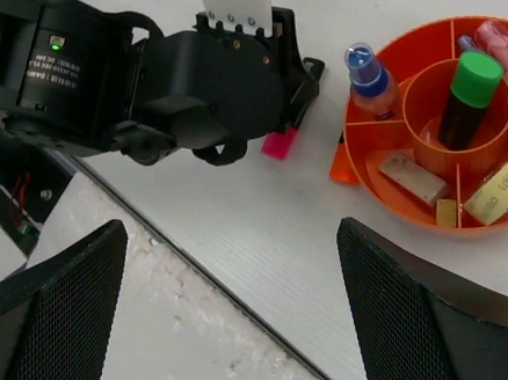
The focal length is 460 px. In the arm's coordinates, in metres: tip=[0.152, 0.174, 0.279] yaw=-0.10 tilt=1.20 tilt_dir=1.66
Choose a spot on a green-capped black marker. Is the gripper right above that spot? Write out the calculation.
Green-capped black marker: pixel (478, 74)
Going straight down, the gripper lands at: (374, 261)
Offset right in the picture ~ 0.088 m
Offset up in the picture ~ 0.096 m
Picture right, in the arm's axes = (cos(yaw), sin(yaw)) = (cos(-0.10), sin(-0.10)) = (0.995, -0.100)
Picture up, in the arm's axes = (-sin(yaw), cos(yaw)) = (0.100, 0.995)
Move = offset right * picture right + offset up * picture up = 0.088 * (0.995, -0.100) + 0.096 * (0.100, 0.995) = (0.097, 0.087) m
Target = tip + move = (0.152, 0.174) + (0.097, 0.087) = (0.249, 0.261) m
Length of the move = sqrt(0.097**2 + 0.087**2) = 0.130 m
Lined up (within 0.02 m)? 0.130 >= 0.02, so no
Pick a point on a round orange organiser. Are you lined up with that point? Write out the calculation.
Round orange organiser: pixel (421, 57)
Going straight down, the gripper lands at: (374, 261)
Offset right in the picture ~ 0.057 m
Offset up in the picture ~ 0.143 m
Picture right, in the arm's axes = (cos(yaw), sin(yaw)) = (cos(-0.10), sin(-0.10)) = (0.995, -0.100)
Picture up, in the arm's axes = (-sin(yaw), cos(yaw)) = (0.100, 0.995)
Move = offset right * picture right + offset up * picture up = 0.057 * (0.995, -0.100) + 0.143 * (0.100, 0.995) = (0.071, 0.137) m
Target = tip + move = (0.152, 0.174) + (0.071, 0.137) = (0.223, 0.311) m
Length of the move = sqrt(0.071**2 + 0.137**2) = 0.154 m
Lined up (within 0.02 m)? 0.154 >= 0.02, so no
